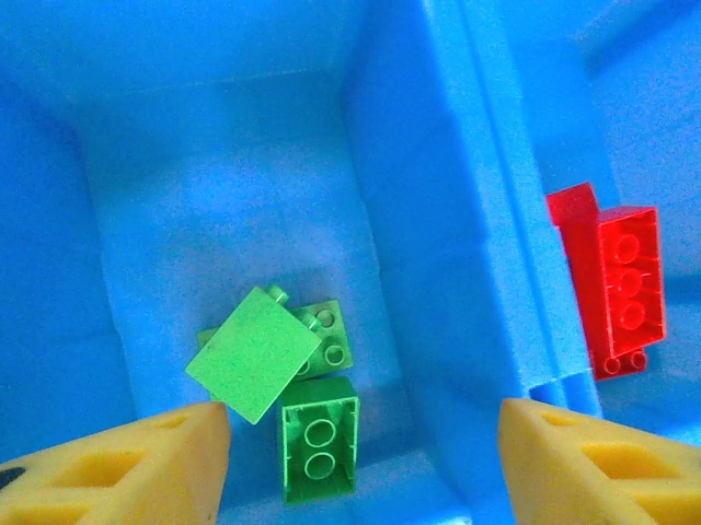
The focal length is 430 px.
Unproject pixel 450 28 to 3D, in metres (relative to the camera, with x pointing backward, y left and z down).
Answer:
(-0.119, -0.026, -0.065)

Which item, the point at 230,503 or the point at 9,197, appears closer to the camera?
the point at 9,197

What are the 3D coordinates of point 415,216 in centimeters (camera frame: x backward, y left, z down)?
(-16.0, -2.2, -1.8)

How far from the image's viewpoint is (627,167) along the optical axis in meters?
0.242

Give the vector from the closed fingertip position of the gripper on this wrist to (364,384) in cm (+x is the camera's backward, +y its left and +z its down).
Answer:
(-12.0, -0.3, 2.5)

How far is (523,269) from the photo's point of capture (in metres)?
0.116

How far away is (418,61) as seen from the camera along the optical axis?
0.130 meters

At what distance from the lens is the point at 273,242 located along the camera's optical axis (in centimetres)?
21.1

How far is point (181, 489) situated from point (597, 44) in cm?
28.9

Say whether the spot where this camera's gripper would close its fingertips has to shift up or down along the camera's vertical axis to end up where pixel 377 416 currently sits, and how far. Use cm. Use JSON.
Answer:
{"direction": "down", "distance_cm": 4.1}

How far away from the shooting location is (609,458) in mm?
70

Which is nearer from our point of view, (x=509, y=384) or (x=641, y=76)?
(x=509, y=384)

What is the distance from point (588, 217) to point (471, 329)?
105mm

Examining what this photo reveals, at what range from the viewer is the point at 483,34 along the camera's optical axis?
4.73 inches

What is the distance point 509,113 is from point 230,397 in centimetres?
12.8

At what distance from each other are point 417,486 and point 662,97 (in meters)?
0.223

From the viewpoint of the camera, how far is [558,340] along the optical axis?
115 millimetres

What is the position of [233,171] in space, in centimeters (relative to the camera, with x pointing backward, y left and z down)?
(-21.0, 6.0, -4.5)

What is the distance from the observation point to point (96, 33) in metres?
0.160

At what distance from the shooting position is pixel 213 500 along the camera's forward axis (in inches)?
3.32

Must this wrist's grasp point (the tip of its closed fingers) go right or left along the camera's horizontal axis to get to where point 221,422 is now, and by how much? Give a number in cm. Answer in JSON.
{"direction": "left", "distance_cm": 2.9}

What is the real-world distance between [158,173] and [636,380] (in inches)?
10.86

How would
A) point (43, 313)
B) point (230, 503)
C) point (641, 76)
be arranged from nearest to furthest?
point (43, 313), point (230, 503), point (641, 76)

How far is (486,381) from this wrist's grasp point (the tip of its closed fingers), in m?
0.055

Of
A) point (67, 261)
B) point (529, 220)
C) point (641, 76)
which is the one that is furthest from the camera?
point (641, 76)

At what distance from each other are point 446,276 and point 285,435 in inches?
3.46

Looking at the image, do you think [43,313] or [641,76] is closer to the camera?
[43,313]
